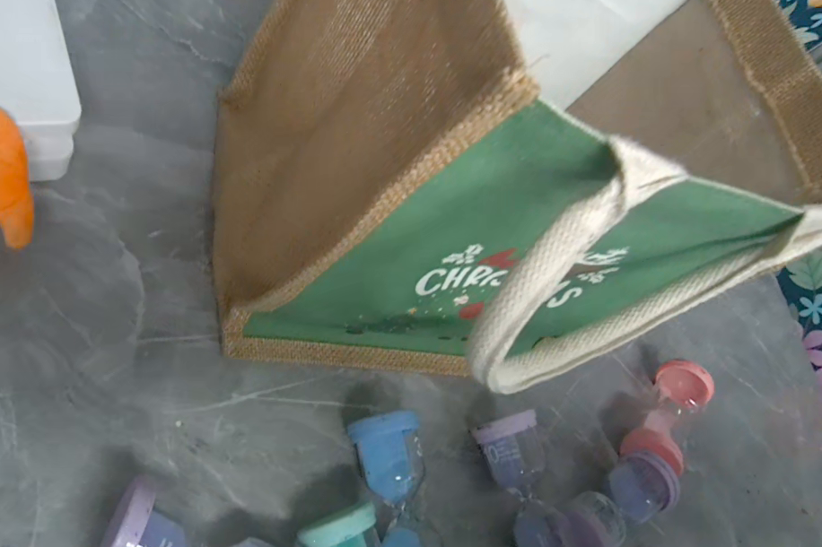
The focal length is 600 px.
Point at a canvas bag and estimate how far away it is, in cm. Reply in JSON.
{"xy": [538, 136], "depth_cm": 19.1}
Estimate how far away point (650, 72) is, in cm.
41.1
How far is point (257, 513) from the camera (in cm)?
32.6
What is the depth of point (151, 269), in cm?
35.2
